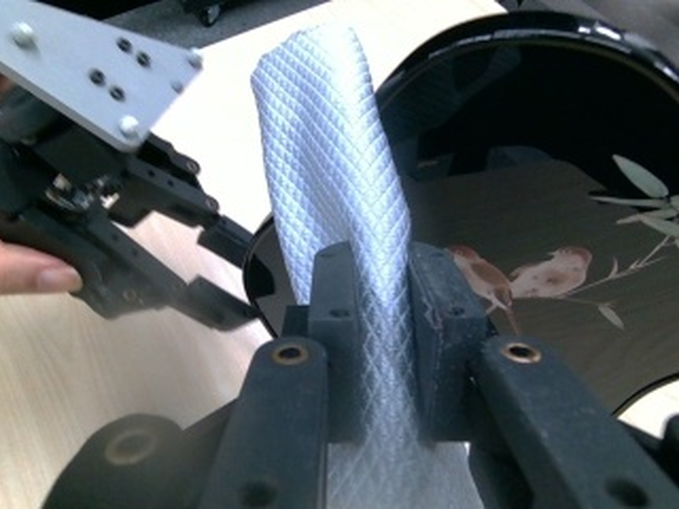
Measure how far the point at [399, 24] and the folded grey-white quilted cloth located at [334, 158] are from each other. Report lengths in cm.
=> 45.7
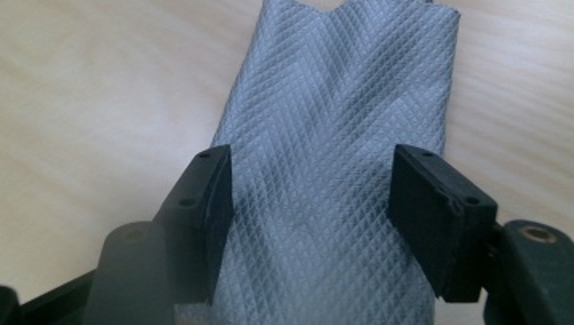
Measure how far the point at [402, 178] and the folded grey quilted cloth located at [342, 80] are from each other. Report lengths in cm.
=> 4.2
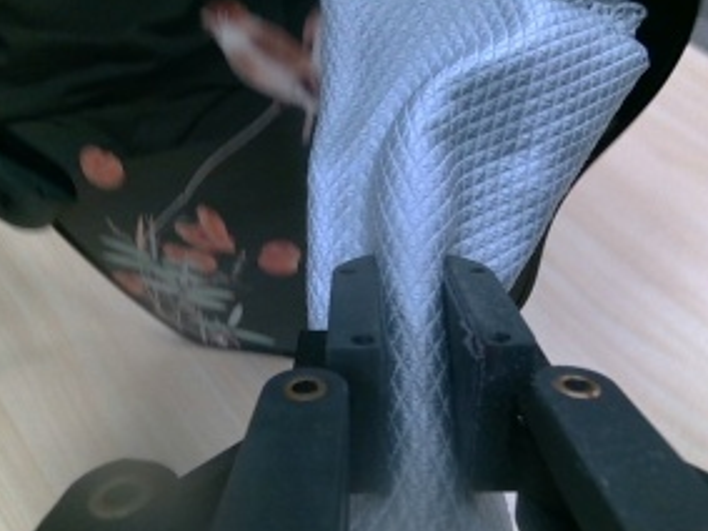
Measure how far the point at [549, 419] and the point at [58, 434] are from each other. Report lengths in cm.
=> 25.3
